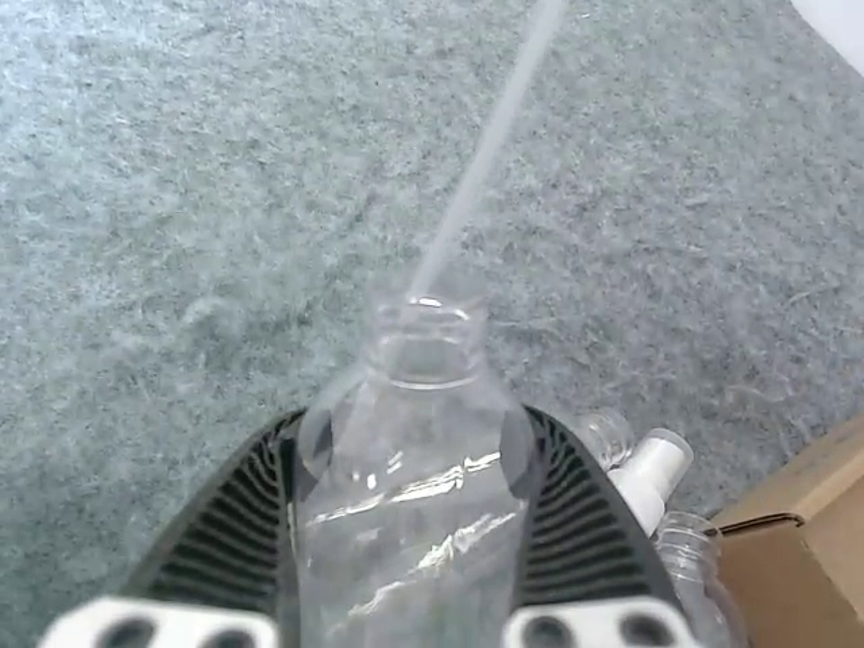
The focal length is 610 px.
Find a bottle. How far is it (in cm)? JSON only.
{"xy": [419, 462], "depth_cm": 12.4}
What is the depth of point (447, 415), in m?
0.13
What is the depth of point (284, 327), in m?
0.21
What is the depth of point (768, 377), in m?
0.25
